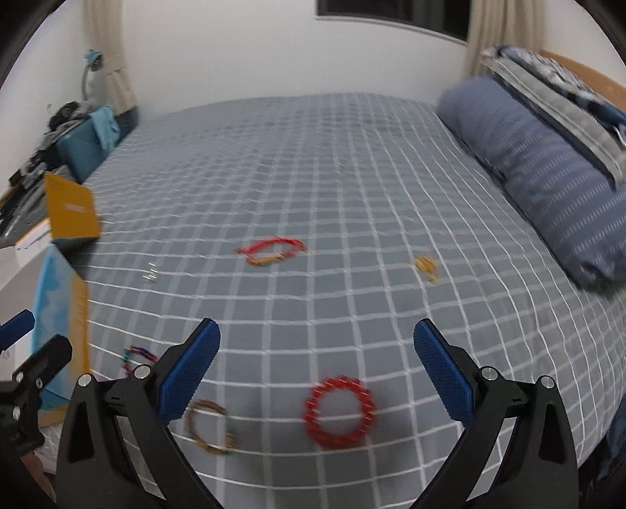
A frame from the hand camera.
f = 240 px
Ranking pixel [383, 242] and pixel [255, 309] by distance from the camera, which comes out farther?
pixel [383, 242]
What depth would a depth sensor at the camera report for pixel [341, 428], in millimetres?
188
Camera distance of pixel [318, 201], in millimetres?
447
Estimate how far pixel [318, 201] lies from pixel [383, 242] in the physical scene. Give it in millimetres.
154
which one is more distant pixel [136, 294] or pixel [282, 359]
pixel [136, 294]
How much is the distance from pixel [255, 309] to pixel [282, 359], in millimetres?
73
